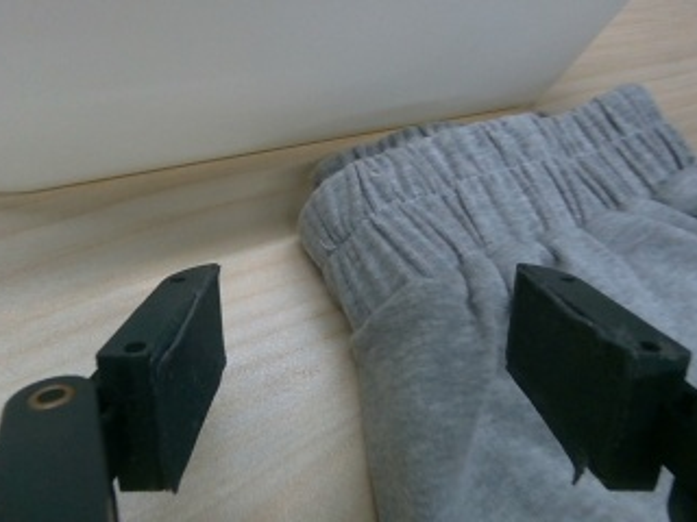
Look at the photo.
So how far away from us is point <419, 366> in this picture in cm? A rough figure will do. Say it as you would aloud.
ten centimetres
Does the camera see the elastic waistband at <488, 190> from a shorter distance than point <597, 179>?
yes
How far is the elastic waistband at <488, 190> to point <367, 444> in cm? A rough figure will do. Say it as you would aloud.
eight centimetres
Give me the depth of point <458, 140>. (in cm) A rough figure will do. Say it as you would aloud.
thirteen centimetres
